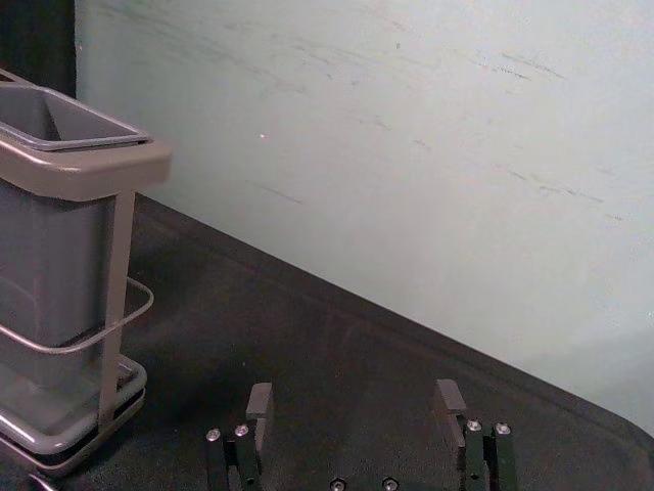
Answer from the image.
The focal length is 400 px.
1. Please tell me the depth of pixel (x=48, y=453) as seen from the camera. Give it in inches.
7.4 in.
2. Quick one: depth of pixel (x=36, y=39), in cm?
72.0 cm.
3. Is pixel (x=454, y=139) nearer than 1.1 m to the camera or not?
Yes.
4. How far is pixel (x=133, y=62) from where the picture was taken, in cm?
75.7 cm.
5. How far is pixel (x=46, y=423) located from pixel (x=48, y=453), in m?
0.014 m.
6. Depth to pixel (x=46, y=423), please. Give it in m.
0.194 m.
